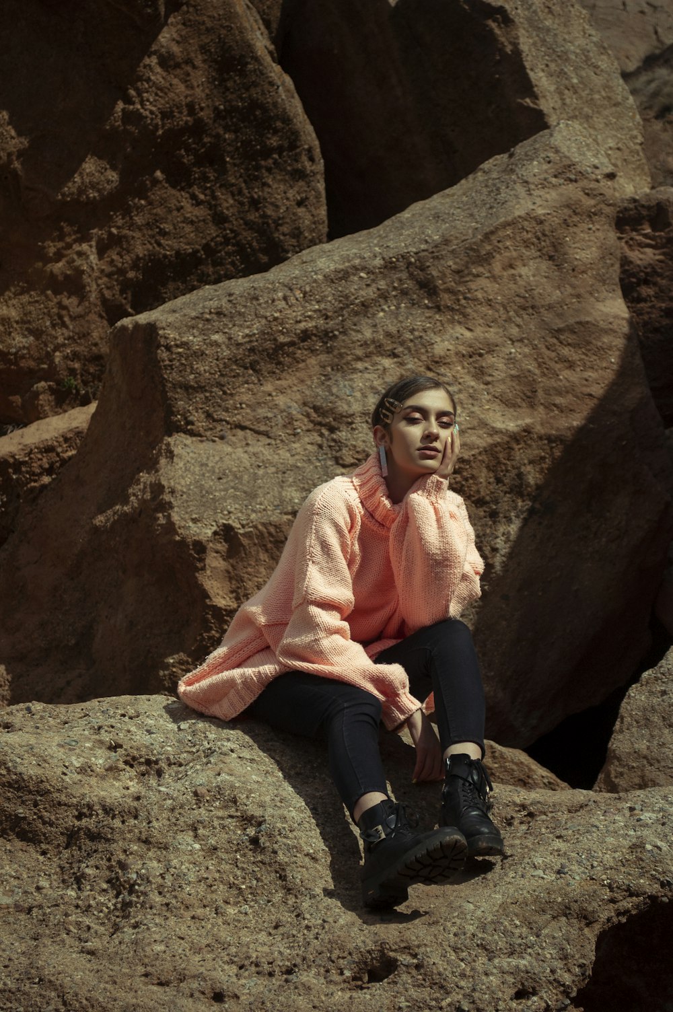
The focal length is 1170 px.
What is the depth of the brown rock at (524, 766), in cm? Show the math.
Edge pixels: (483, 761), (572, 788)
Real span ≈ 27.5 cm
Span in pixels = sqrt((572 - 483)^2 + (788 - 761)^2) = 93 px
Distance = focal length * real span / span in pixels = 1170 * 27.5 / 93 = 346.0 cm
